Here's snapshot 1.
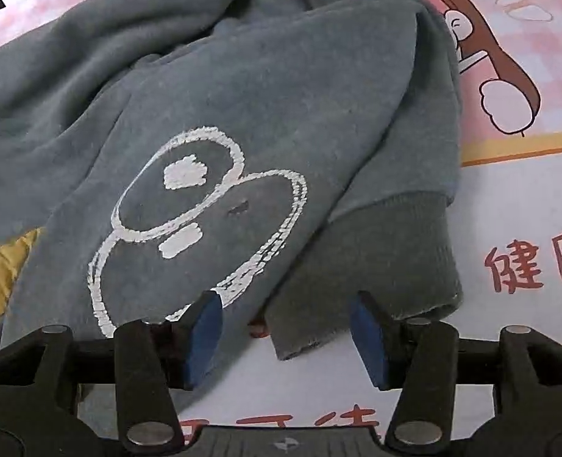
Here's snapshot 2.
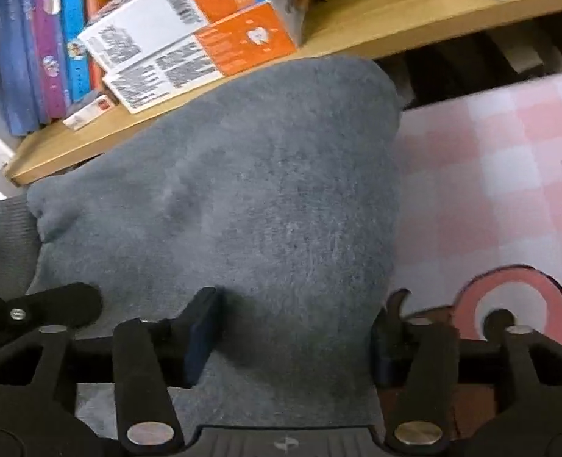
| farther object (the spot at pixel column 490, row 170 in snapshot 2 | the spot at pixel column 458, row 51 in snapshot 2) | The spot at pixel column 458, row 51 in snapshot 2. |
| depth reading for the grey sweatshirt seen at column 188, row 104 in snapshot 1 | 24.3cm. |
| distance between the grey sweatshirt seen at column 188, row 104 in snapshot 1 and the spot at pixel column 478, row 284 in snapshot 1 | 17.9cm. |
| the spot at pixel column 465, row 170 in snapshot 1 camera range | 23.3cm. |
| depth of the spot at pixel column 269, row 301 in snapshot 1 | 19.9cm. |
